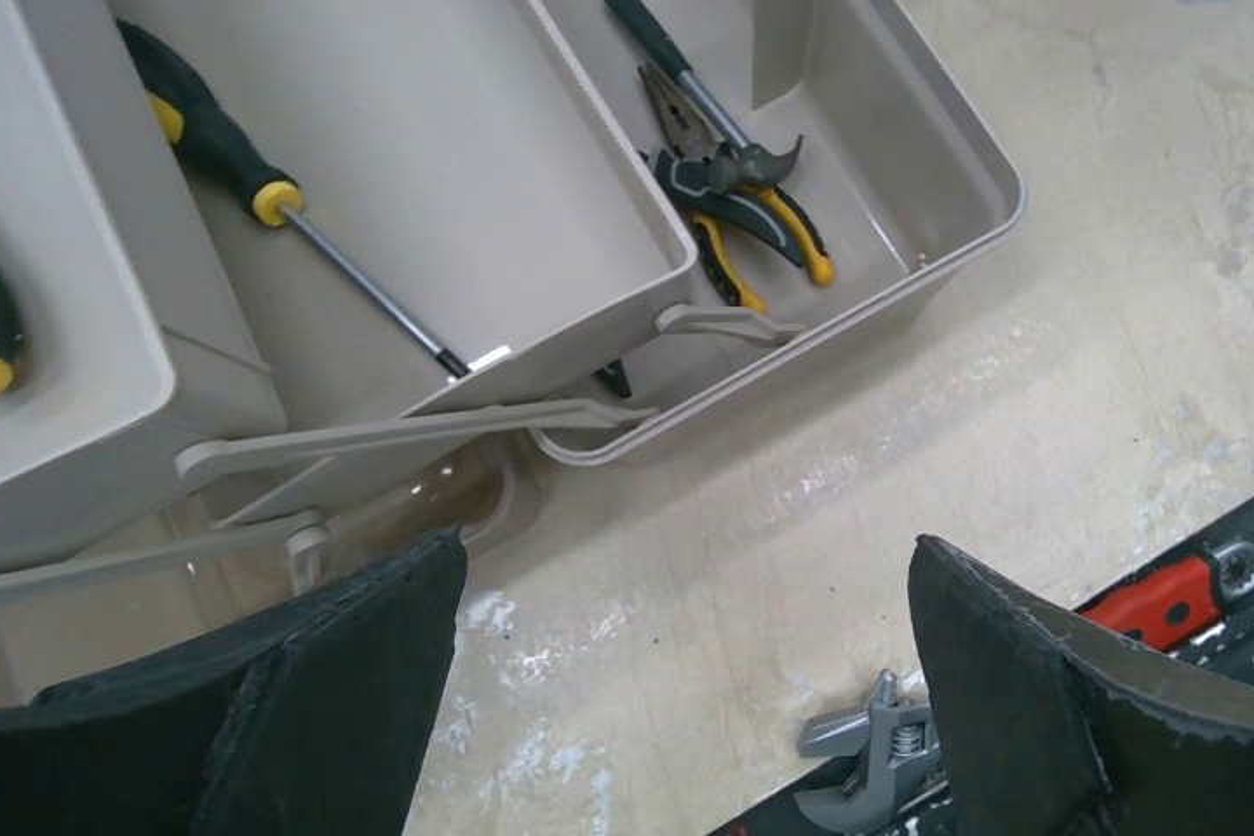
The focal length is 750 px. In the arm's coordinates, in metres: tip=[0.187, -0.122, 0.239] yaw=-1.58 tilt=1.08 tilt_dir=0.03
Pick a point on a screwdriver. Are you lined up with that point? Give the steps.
Screwdriver: at (209, 143)
Spot straight below the gripper: (743, 584)
Error right in the picture ≈ -0.187 m
Error up in the picture ≈ 0.151 m
Picture right, in the arm's axes = (cos(yaw), sin(yaw)) = (cos(-1.58), sin(-1.58)) = (-0.009, -1.000)
Picture up, in the arm's axes = (-sin(yaw), cos(yaw)) = (1.000, -0.009)
Move = error right × picture right + error up × picture up = -0.187 × (-0.009, -1.000) + 0.151 × (1.000, -0.009) = (0.153, 0.186) m
Target = tip + move = (0.187, -0.122) + (0.153, 0.186) = (0.340, 0.064) m
Length of the move = √(0.153² + 0.186²) = 0.241 m
Lined up (within 0.02 m)? 0.241 ≥ 0.02, so no
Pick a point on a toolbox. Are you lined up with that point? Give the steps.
Toolbox: at (451, 114)
Spot straight below the gripper: (743, 584)
Error right in the picture ≈ -0.106 m
Error up in the picture ≈ 0.172 m
Picture right, in the arm's axes = (cos(yaw), sin(yaw)) = (cos(-1.58), sin(-1.58)) = (-0.009, -1.000)
Picture up, in the arm's axes = (-sin(yaw), cos(yaw)) = (1.000, -0.009)
Move = error right × picture right + error up × picture up = -0.106 × (-0.009, -1.000) + 0.172 × (1.000, -0.009) = (0.173, 0.104) m
Target = tip + move = (0.187, -0.122) + (0.173, 0.104) = (0.360, -0.018) m
Length of the move = √(0.173² + 0.104²) = 0.202 m
Lined up (within 0.02 m)? 0.202 ≥ 0.02, so no
